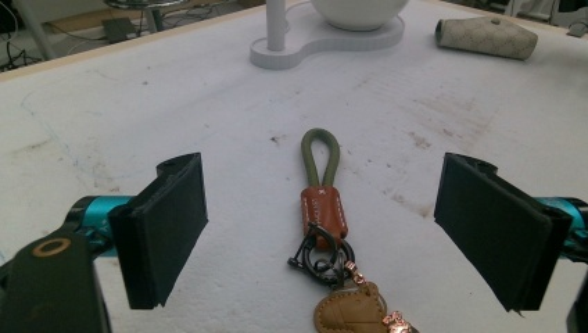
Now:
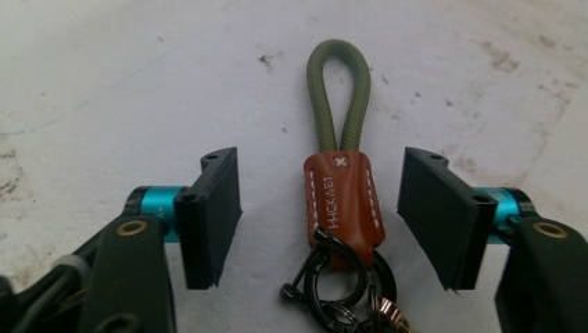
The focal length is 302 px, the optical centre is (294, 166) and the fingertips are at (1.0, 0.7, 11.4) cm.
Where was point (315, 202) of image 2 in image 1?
[307, 213]
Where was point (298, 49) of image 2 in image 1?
[295, 133]
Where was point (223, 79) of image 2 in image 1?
[248, 150]
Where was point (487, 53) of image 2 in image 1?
[412, 138]
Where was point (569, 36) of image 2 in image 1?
[461, 130]
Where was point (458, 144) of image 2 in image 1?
[393, 188]
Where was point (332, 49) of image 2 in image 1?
[316, 134]
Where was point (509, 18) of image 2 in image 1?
[425, 119]
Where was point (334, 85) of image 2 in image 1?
[318, 154]
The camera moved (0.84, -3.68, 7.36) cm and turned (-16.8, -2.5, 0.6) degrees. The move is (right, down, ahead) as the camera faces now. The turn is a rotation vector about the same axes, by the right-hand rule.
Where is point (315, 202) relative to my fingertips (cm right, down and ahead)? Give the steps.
In image 1: (307, 213)
Lens distortion: small
Without the rotation = (307, 213) rotated by (16.8, 2.5, -0.6) degrees = (320, 124)
Parallax in y = 124 - 202 = -78 px
Pixels from centre = 124 - 166 = -42 px
Depth = (focal length * move down - pixels from centre * move ahead) / parallax = (302 * (-3.68) - (-42) * 7.36) / (-78) = (-1111.36 - (-309.12)) / (-78) = -802.24 / (-78) = 10.3 cm
Right of the camera = (x - centre x) * depth / focal length = (315 - 294) * 10.3 / 302 = 0.7 cm
Down from the camera = (y - centre y) * depth / focal length = (202 - 166) * 10.3 / 302 = 1.2 cm
Offset = (right, down, depth) - fingertips = (0.7, 1.2, 10.3) - (1.0, 0.7, 11.4) = (-0.3, 0.5, -1.1) cm
Between the fingers? yes
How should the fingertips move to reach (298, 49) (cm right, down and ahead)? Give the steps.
In image 1: (295, 133)
Lens distortion: small, but there's too little parallax to triangulate reliably
Estimated depth ≈ 15.4 cm
Right of the camera = (x - centre x) * depth / focal length = (298 - 294) * 15.4 / 302 = 0.2 cm
Down from the camera = (y - centre y) * depth / focal length = (49 - 166) * 15.4 / 302 = -6.0 cm
Offset = (right, down, depth) - fingertips = (0.2, -6.0, 15.4) - (1.0, 0.7, 11.4) = (-0.8, -6.7, 4.0) cm
Between the fingers? no
